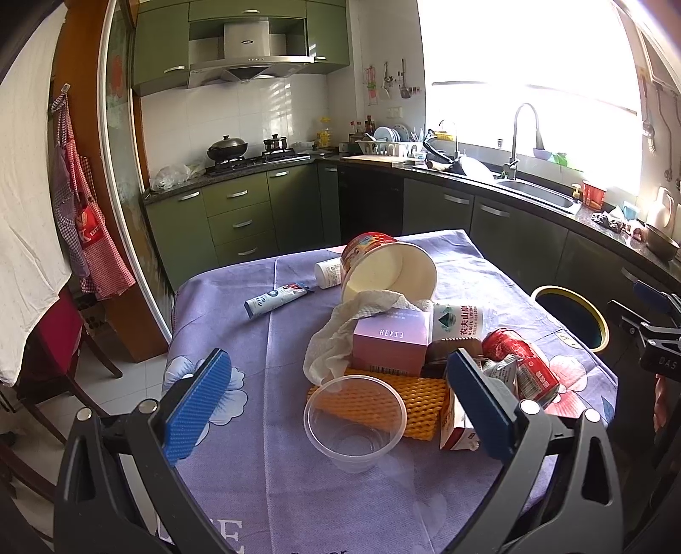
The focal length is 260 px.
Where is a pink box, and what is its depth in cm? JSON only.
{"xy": [391, 341], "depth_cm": 25.1}
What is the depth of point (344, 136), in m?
2.092
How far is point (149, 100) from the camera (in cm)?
128.4
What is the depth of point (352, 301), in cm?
30.2
